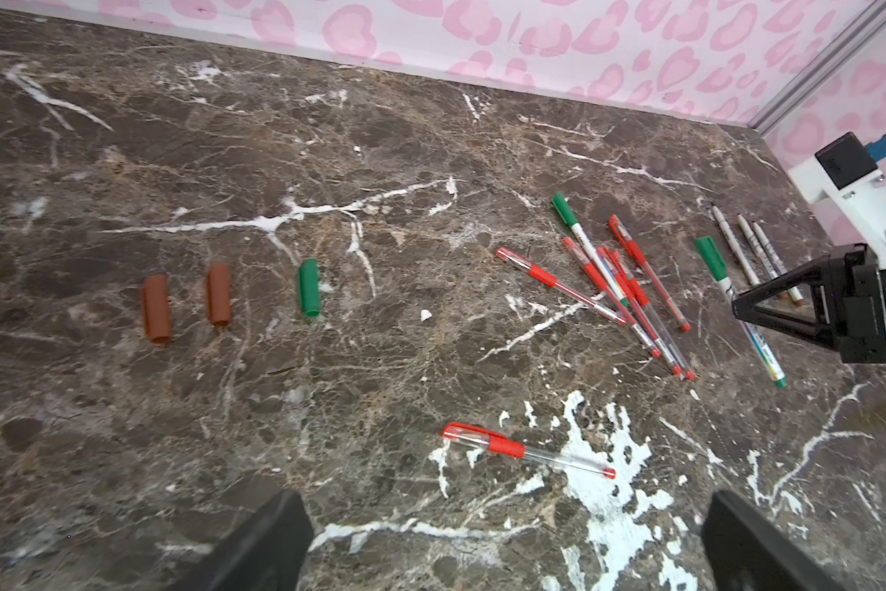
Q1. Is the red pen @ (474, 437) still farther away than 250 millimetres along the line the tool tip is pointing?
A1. No.

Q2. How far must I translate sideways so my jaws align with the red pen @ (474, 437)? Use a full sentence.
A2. The left/right gap between the gripper fingers and the red pen @ (474, 437) measures 0.018 metres left.

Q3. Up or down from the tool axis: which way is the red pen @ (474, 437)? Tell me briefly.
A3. The gripper should go down.

